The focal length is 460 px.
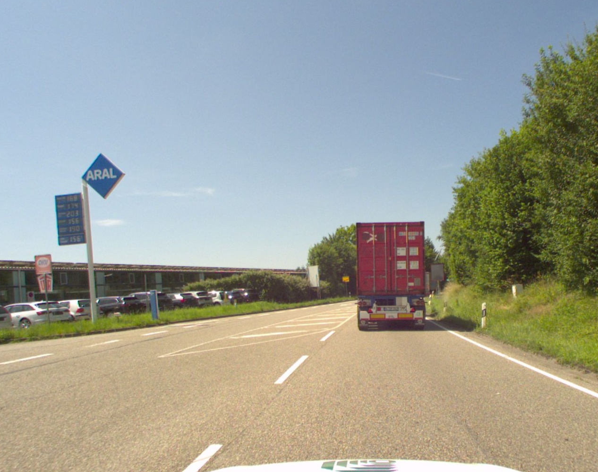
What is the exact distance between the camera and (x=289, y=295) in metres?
45.3

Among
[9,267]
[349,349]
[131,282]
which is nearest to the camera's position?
[349,349]

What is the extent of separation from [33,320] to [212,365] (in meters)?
16.5

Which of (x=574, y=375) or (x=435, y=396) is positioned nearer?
(x=435, y=396)

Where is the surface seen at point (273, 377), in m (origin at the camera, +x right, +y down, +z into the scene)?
(-0.41, 2.45, 7.87)

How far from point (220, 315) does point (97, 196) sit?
30.4 ft

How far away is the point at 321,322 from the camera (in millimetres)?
20951

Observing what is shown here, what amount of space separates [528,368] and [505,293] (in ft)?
53.1

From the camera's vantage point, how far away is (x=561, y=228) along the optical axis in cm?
1568

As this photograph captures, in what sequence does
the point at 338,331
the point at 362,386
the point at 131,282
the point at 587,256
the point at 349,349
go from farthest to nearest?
the point at 131,282
the point at 338,331
the point at 587,256
the point at 349,349
the point at 362,386

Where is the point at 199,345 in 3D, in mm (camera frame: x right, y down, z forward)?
(-2782, 3136, 13351)

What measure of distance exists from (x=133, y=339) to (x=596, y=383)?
1408 cm

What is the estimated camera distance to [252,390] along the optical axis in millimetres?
6970

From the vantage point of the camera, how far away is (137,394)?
22.9 feet

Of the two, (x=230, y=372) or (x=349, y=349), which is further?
(x=349, y=349)

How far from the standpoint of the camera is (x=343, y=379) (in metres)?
7.42

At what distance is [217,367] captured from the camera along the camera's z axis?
918 centimetres

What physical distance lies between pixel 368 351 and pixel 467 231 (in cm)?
2083

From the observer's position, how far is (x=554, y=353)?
353 inches

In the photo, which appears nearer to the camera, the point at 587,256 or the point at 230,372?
the point at 230,372

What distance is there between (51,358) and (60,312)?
12.1 m

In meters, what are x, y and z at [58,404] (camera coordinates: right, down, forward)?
(-3.31, 2.35, 6.63)

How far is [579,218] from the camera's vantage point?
45.2ft
